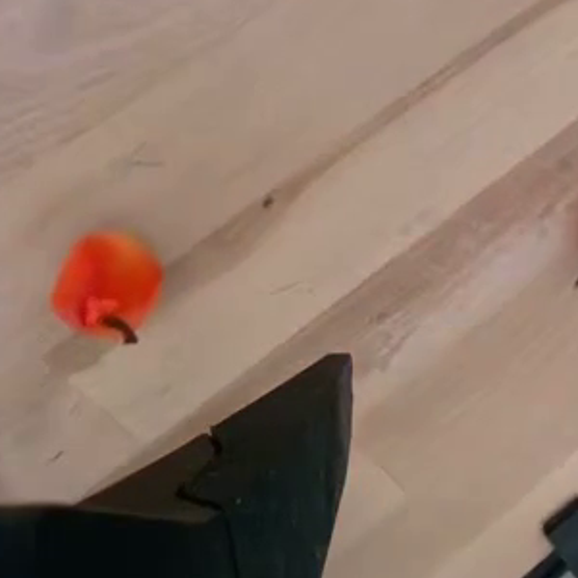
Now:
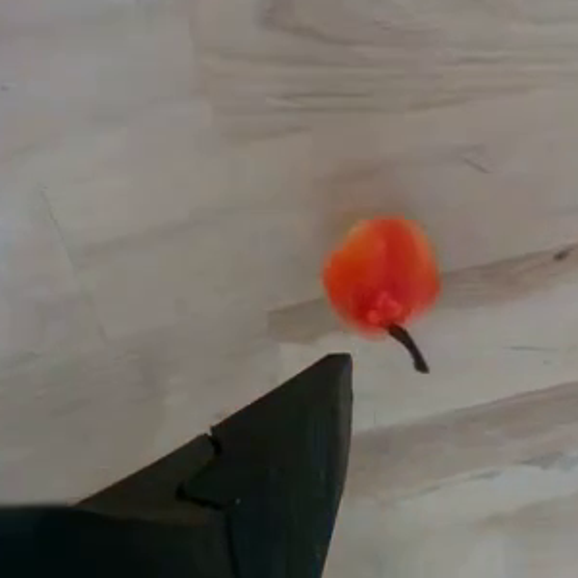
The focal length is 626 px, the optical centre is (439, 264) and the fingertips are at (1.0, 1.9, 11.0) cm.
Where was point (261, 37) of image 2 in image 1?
out of view
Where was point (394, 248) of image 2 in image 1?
[95, 260]
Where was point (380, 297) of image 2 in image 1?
[89, 302]
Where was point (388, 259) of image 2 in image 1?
[92, 270]
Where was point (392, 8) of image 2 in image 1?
out of view
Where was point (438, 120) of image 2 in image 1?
[91, 142]
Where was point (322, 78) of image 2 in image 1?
out of view
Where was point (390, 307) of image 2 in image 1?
[103, 306]
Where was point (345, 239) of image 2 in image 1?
[58, 271]
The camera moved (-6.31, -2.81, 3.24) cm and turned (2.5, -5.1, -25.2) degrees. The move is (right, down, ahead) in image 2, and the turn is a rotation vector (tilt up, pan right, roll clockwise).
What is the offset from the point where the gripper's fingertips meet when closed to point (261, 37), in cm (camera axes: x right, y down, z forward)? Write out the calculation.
In image 1: out of view, so can't triangulate
Depth: about 14.7 cm
Right of the camera = (x - centre x) * depth / focal length = (261 - 439) * 14.7 / 626 = -4.2 cm
Down from the camera = (y - centre y) * depth / focal length = (37 - 264) * 14.7 / 626 = -5.3 cm
Offset = (right, down, depth) - fingertips = (-4.2, -5.3, 14.7) - (1.0, 1.9, 11.0) = (-5.2, -7.2, 3.7) cm
Between the fingers? no
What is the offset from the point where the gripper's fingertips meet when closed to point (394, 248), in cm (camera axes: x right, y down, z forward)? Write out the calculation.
In image 1: (95, 260)
Lens distortion: small
With the camera's turn undone = (95, 260) rotated by (-2.5, 5.1, 25.2) degrees = (191, 158)
Shift in x = 191 - 394 = -203 px
Pixels from centre = 191 - 439 = -248 px
Depth = (focal length * move right - pixels from centre * move ahead) / shift = (626 * (-6.31) - (-248) * 3.24) / (-203) = (-3950.06 - (-803.52)) / (-203) = -3146.54 / (-203) = 15.5 cm
Right of the camera = (x - centre x) * depth / focal length = (394 - 439) * 15.5 / 626 = -1.1 cm
Down from the camera = (y - centre y) * depth / focal length = (248 - 264) * 15.5 / 626 = -0.4 cm
Offset = (right, down, depth) - fingertips = (-1.1, -0.4, 15.5) - (1.0, 1.9, 11.0) = (-2.1, -2.3, 4.5) cm
Between the fingers? no
